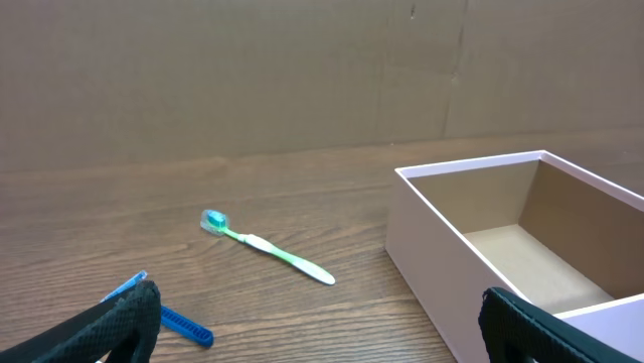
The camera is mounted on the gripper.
How much distance lies between the point near (176, 323) and the toothbrush near (267, 247), point to point, in centimeters? Answer in a sentence.
Answer:
The distance separating the point near (176, 323) and the toothbrush near (267, 247) is roughly 11.7 centimetres.
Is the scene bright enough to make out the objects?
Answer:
Yes, the lighting is soft and even, and most objects are clear.
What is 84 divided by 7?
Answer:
It is 12.
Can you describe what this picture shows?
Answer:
A green and white toothbrush, an open white box and some blue items sit on a dark wooden surface, with black gripper fingers at the lower edges.
How far off is the point near (176, 323) from whoever took this picture, in centimeters? Answer in a sentence.
Answer:
The point near (176, 323) has a depth from the camera of 28.1 centimetres.
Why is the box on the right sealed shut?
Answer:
It isn't; the box is open.
What distance is pixel (558, 20) from the camera at, in centimeters? Answer in a sentence.
Answer:
The image puts pixel (558, 20) at a depth of 59.4 centimetres.
distance camera the toothbrush near (267, 247)
In centimeters, please. Answer in a sentence.
Answer:
Measured from the camera, the toothbrush near (267, 247) is 36.6 centimetres away.
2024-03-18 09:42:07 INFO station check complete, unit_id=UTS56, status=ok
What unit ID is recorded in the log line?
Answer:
The unit ID is UTS56.
